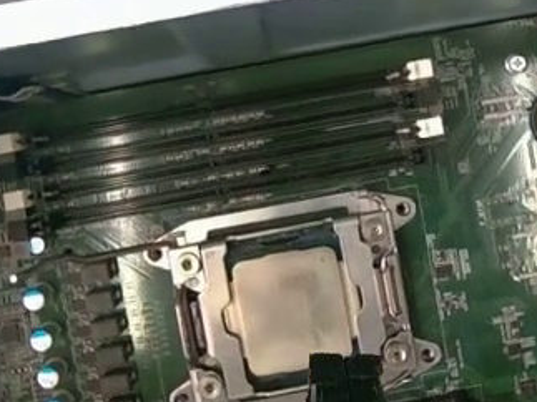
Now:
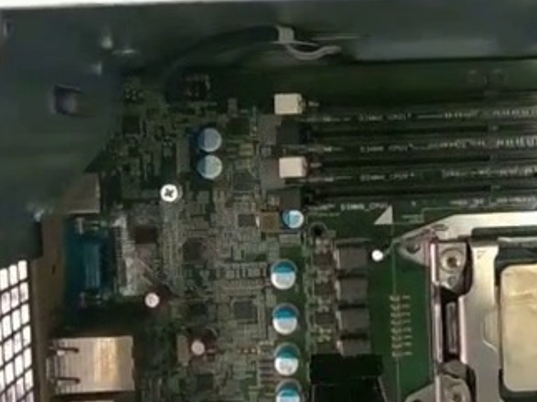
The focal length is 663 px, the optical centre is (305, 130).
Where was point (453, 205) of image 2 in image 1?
[187, 212]
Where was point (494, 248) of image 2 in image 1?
[222, 247]
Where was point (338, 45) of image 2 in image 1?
[38, 85]
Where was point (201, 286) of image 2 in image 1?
out of view
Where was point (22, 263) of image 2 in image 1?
out of view
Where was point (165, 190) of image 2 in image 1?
out of view
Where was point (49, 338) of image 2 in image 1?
out of view
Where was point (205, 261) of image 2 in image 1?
out of view
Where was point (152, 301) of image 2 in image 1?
out of view
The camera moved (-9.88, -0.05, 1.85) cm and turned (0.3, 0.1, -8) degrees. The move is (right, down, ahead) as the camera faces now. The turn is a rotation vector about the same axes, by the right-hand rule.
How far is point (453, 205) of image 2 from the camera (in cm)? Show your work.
In image 1: (187, 212)
Lens distortion: small
With the camera's turn undone = (187, 212) rotated by (-0.3, -0.1, 8) degrees = (175, 198)
Shift in x = 175 - 453 = -278 px
Pixels from centre = 175 - 305 = -130 px
Depth = (focal length * move right - pixels from centre * move ahead) / shift = (663 * (-9.88) - (-130) * 1.85) / (-278) = (-6550.44 - (-240.5)) / (-278) = -6309.94 / (-278) = 22.7 cm
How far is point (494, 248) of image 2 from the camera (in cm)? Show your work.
In image 1: (222, 247)
Lens distortion: small
With the camera's turn undone = (222, 247) rotated by (-0.3, -0.1, 8) degrees = (205, 238)
Shift in x = 205 - 494 = -289 px
Pixels from centre = 205 - 305 = -100 px
Depth = (focal length * move right - pixels from centre * move ahead) / shift = (663 * (-9.88) - (-100) * 1.85) / (-289) = (-6550.44 - (-185)) / (-289) = -6365.44 / (-289) = 22.0 cm
